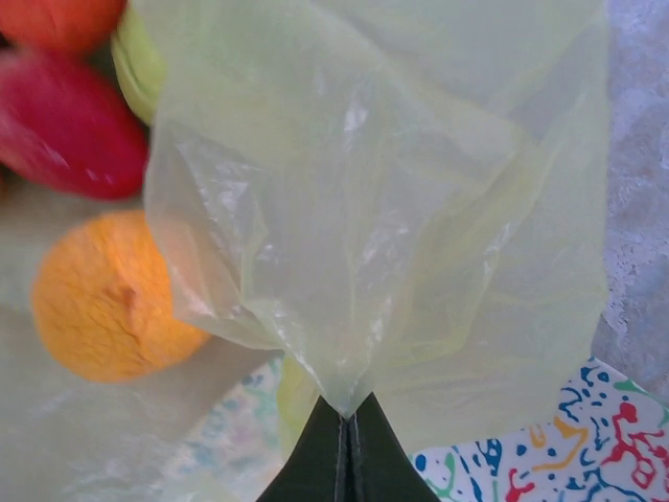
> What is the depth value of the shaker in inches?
The camera can't see the shaker from here.
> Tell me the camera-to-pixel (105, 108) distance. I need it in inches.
7.0 inches
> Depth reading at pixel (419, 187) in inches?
7.0 inches
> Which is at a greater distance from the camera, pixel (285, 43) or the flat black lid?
I don't see any flat black lid in this image.
